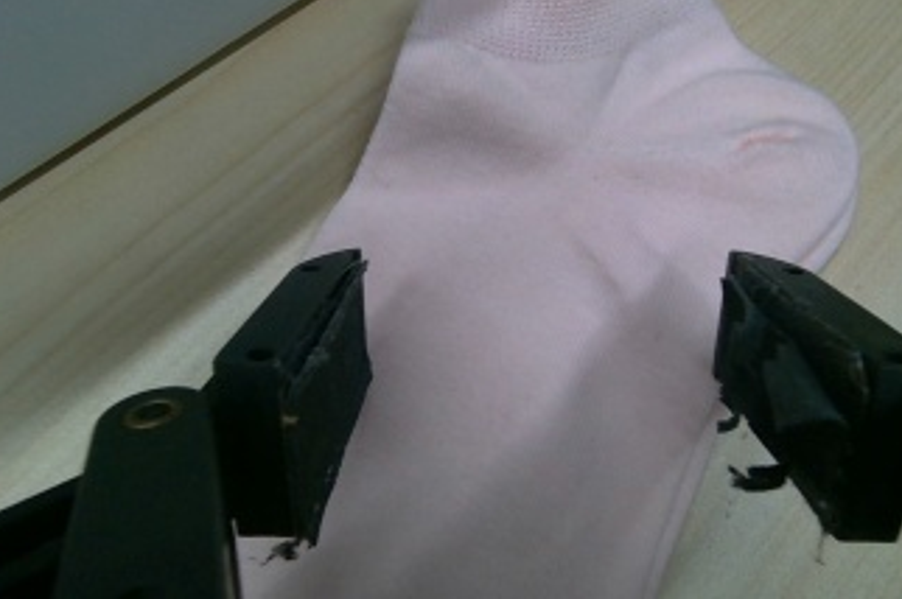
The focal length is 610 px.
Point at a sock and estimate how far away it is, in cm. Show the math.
Pixel: (600, 149)
Opposite edges: (326, 222), (712, 381)
Apparent size = sqrt((712 - 326)^2 + (381 - 222)^2) = 417 px
Physical size ≈ 8.3 cm
Distance = focal length * physical size / apparent size = 610 * 8.3 / 417 = 12.1 cm
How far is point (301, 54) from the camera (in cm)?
13.5
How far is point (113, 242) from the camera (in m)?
0.12
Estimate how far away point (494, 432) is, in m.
0.11
